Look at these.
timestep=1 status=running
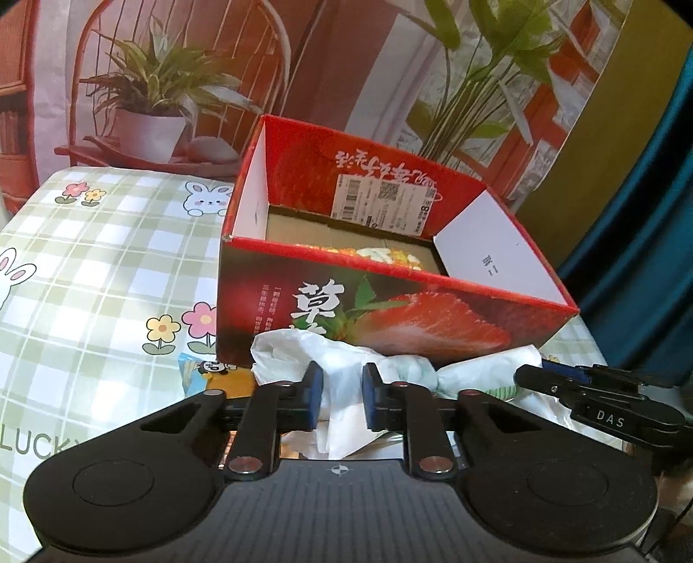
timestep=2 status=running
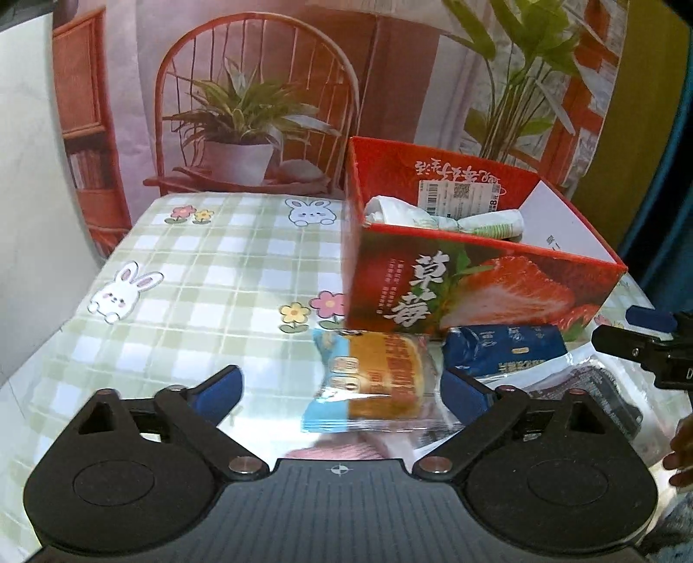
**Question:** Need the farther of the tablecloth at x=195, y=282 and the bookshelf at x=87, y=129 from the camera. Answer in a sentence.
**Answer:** For the tablecloth at x=195, y=282 versus the bookshelf at x=87, y=129, the deeper object is the bookshelf.

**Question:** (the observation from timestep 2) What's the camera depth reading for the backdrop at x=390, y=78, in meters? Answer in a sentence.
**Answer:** Measured from the camera, the backdrop at x=390, y=78 is 0.444 m away.

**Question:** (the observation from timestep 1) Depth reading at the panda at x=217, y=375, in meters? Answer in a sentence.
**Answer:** From the lens, the panda at x=217, y=375 is about 0.226 m away.

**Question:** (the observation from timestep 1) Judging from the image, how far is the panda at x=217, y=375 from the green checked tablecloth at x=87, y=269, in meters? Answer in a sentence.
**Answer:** In the real scene, the panda at x=217, y=375 and the green checked tablecloth at x=87, y=269 are separated by 0.177 m, point to point.

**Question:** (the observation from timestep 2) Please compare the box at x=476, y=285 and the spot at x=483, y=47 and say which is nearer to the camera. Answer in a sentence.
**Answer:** In the comparison between the box at x=476, y=285 and the spot at x=483, y=47, the closer to the camera is the box at x=476, y=285.

